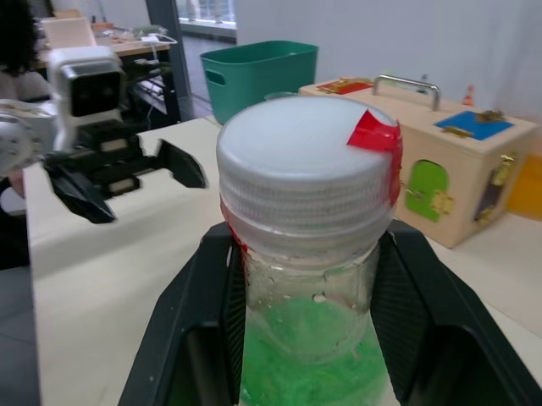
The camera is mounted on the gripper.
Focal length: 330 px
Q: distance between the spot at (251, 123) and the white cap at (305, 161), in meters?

0.022

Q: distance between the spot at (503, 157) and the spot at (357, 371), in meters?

0.359

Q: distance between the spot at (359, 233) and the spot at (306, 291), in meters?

0.018

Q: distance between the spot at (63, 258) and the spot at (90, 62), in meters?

0.266

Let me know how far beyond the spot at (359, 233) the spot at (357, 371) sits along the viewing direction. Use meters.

0.030

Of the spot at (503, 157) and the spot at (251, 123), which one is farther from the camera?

spot at (503, 157)

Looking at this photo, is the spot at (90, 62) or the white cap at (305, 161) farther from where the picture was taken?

spot at (90, 62)

